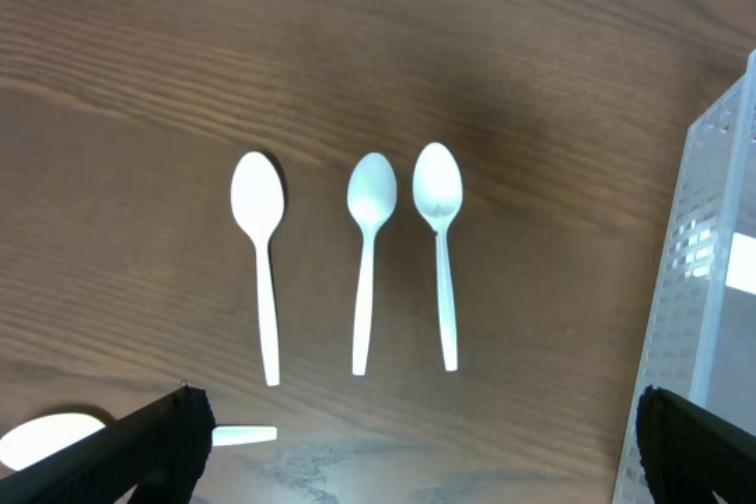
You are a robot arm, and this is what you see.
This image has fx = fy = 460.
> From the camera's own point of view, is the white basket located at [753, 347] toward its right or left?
right
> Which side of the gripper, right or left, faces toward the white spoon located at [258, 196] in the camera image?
left
